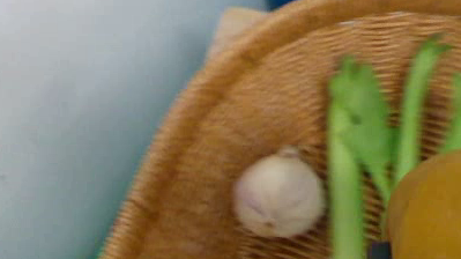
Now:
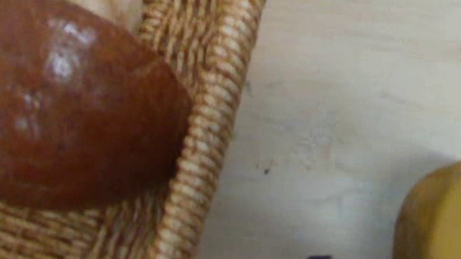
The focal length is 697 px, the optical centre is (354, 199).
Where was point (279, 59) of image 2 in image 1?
out of view
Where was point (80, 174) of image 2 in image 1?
out of view
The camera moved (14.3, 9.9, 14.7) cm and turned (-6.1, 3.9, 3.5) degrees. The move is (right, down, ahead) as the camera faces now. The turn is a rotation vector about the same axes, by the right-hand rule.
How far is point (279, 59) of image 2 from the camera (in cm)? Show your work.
Match in image 1: out of view, so can't triangulate
Depth ≈ 24.0 cm
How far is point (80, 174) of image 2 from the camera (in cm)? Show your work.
Match in image 1: out of view, so can't triangulate
Depth ≈ 17.8 cm
